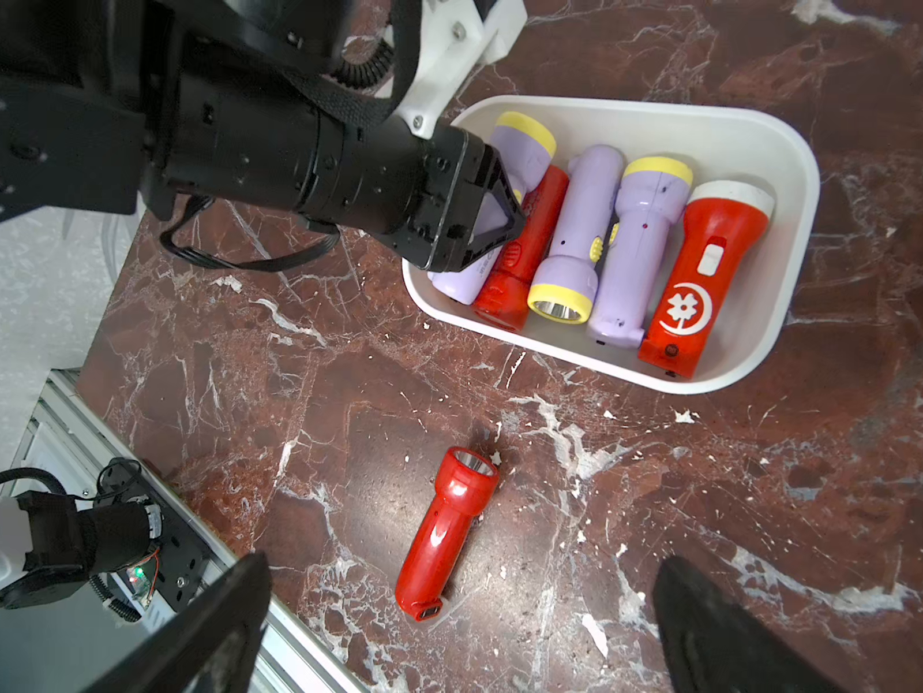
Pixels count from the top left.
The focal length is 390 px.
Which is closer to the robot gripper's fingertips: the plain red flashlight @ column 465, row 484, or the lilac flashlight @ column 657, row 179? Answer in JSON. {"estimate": "plain red flashlight"}
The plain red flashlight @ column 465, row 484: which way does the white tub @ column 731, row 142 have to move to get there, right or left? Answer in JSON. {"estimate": "left"}
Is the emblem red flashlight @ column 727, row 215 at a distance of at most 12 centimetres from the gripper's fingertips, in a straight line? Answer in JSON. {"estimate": false}
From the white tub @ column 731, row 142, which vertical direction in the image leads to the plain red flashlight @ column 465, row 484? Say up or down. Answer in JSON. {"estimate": "down"}
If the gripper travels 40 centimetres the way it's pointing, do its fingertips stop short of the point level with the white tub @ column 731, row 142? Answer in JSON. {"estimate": false}
